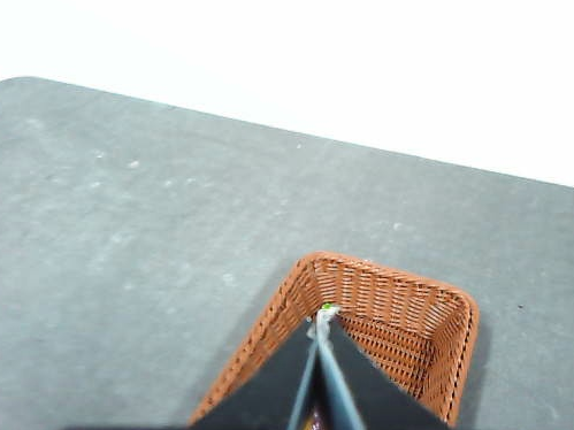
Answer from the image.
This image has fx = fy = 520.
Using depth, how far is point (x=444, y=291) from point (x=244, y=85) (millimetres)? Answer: Around 533 mm.
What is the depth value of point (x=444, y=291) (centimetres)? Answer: That's 50.8 cm.
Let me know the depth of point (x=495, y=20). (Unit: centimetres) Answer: Roughly 67.3 cm from the viewpoint.
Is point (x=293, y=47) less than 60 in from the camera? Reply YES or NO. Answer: YES
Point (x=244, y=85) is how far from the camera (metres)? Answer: It's roughly 0.889 m from the lens.
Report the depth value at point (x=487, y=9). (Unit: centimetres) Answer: It's about 67.0 cm away.
